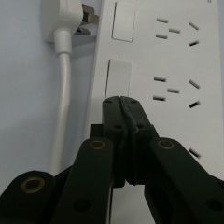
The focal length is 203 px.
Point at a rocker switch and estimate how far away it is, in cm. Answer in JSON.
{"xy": [118, 76], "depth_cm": 12.4}
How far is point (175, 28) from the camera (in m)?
0.14
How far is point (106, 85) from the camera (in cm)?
12.3
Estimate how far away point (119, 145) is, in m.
0.08
